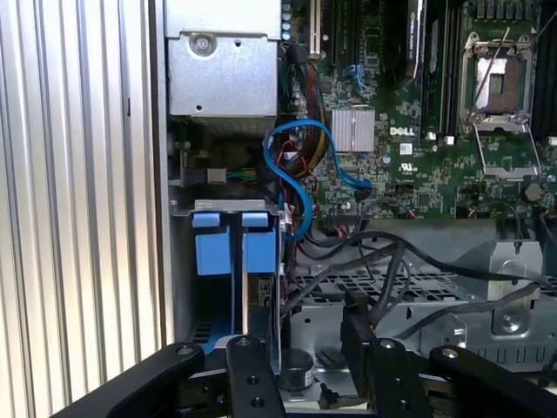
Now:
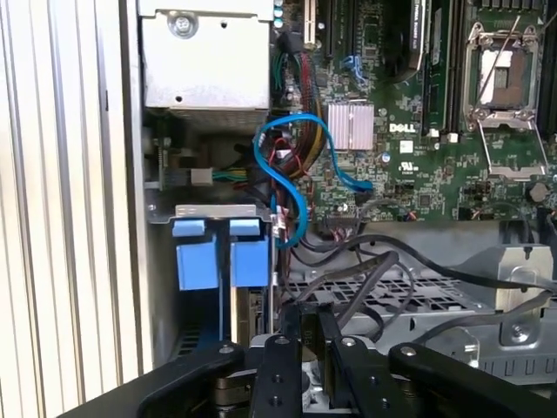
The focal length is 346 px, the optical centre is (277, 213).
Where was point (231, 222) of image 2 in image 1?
[243, 215]
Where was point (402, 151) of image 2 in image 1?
[402, 152]
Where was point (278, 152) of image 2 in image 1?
[286, 154]
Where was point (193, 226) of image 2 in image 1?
[210, 218]
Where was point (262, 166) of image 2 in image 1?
[270, 167]
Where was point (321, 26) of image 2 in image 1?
[325, 38]
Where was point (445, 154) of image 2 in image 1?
[442, 156]
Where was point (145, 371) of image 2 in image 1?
[167, 345]
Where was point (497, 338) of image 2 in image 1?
[489, 327]
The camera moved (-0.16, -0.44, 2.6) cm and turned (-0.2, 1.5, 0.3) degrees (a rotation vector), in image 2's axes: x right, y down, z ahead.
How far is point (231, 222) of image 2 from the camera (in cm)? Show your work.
In image 1: (243, 215)
Lens distortion: small
Without the rotation = (243, 215) rotated by (0.2, -1.5, -0.3) degrees = (234, 214)
Disparity in y = 214 − 222 = -8 px, too small to triangulate
Depth by eye ≈ 19.2 cm
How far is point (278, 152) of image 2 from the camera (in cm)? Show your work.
In image 1: (286, 154)
Lens distortion: small
Without the rotation = (286, 154) rotated by (0.2, -1.5, -0.3) degrees = (277, 153)
Disparity in x = 277 − 278 = -1 px, too small to triangulate
Depth by eye ≈ 28.0 cm
